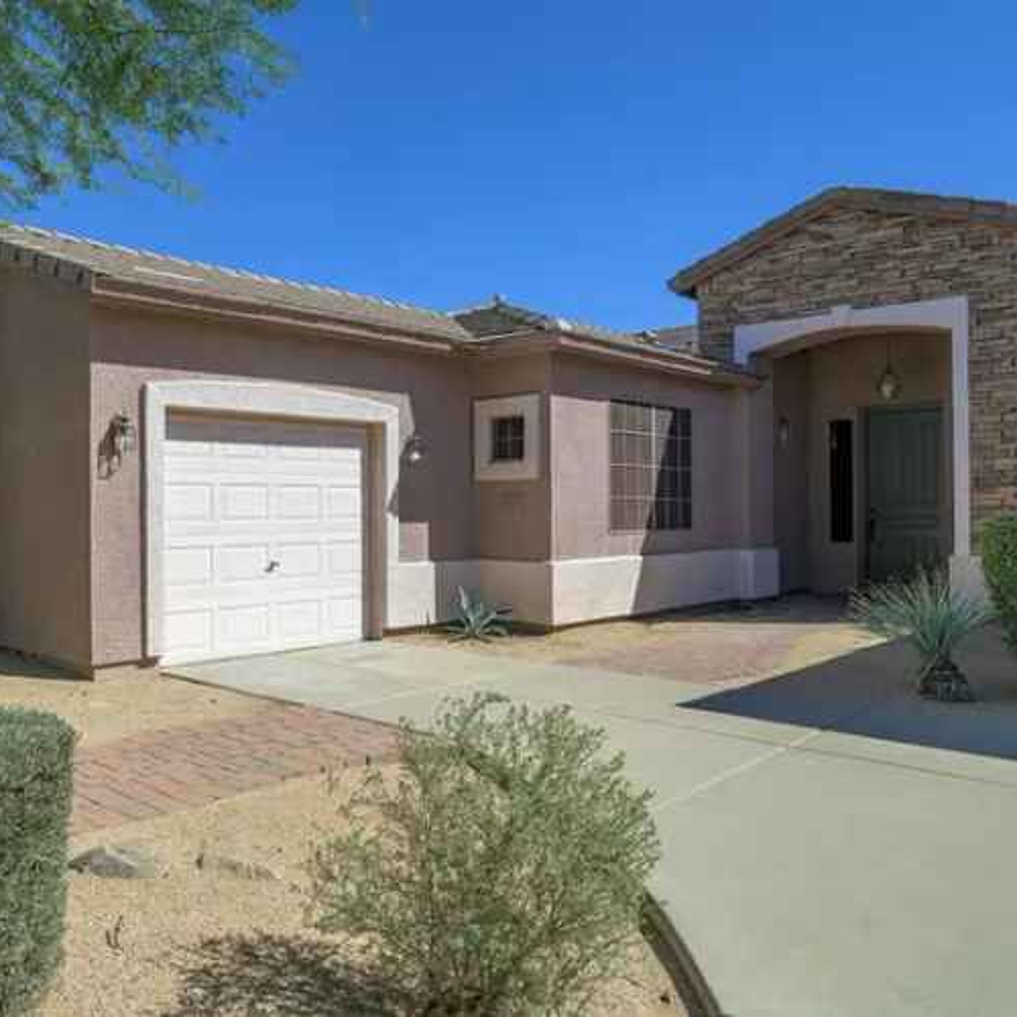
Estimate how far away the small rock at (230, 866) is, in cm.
424.6
